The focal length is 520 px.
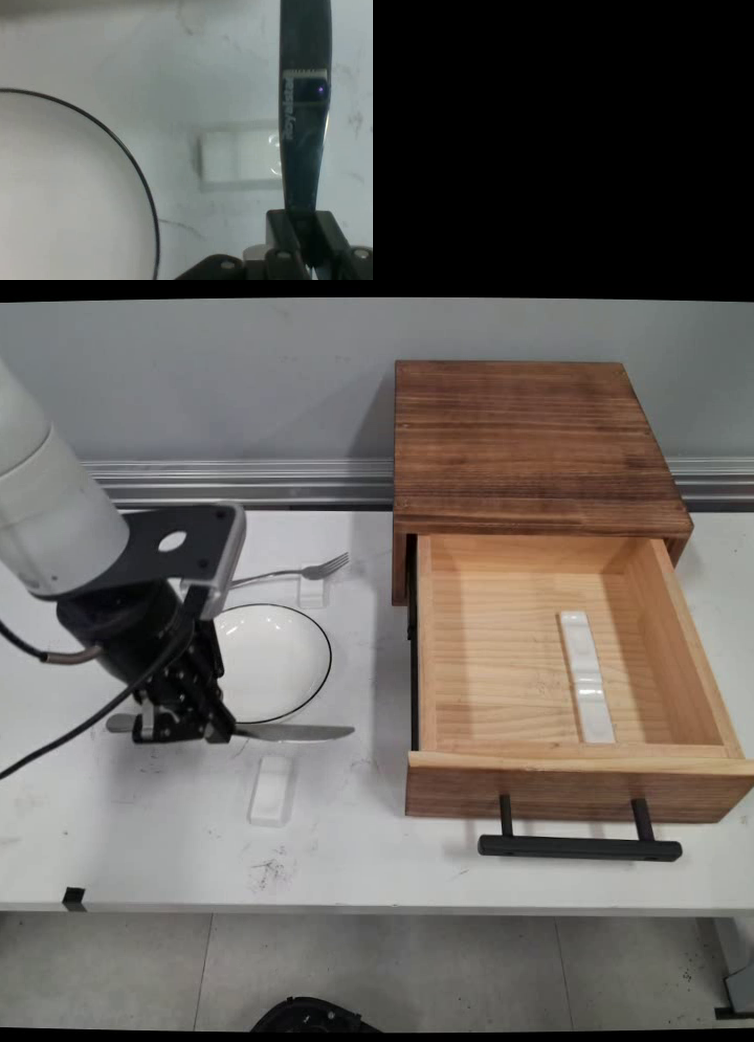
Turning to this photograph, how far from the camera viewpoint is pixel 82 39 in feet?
1.05

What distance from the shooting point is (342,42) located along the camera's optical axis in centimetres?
30.9

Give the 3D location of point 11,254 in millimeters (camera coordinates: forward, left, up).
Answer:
(322, 106, -69)

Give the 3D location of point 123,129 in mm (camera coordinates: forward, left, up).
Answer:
(319, 38, 6)

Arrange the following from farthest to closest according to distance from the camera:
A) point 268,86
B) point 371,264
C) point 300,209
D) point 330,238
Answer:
1. point 268,86
2. point 300,209
3. point 330,238
4. point 371,264

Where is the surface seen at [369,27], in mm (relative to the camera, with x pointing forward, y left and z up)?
(307, -110, 67)

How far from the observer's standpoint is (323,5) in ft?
0.55

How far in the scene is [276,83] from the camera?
31.2 centimetres

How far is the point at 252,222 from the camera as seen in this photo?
313mm

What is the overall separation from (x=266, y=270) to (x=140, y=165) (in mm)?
197

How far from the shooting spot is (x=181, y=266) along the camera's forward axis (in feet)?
1.04

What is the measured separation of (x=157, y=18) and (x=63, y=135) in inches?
3.59

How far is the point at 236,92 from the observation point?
1.029 feet

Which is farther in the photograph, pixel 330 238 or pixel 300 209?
pixel 300 209

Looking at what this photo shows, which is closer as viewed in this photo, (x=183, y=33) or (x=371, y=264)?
(x=371, y=264)

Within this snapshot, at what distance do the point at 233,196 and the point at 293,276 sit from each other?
194 mm

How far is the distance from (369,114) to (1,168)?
0.736 feet

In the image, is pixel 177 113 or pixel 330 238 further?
pixel 177 113

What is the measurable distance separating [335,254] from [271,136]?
6.27 inches

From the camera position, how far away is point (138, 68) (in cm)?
31.9

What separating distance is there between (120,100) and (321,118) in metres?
0.17

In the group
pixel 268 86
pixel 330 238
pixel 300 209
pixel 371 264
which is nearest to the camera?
pixel 371 264

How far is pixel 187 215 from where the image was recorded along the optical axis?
0.32 meters
